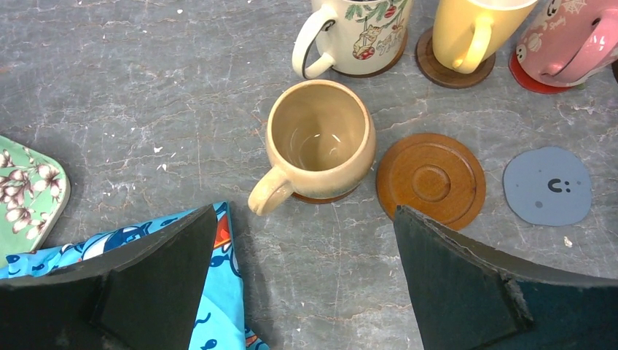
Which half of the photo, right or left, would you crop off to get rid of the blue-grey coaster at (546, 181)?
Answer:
right
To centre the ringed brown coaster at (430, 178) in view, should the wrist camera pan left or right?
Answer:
right
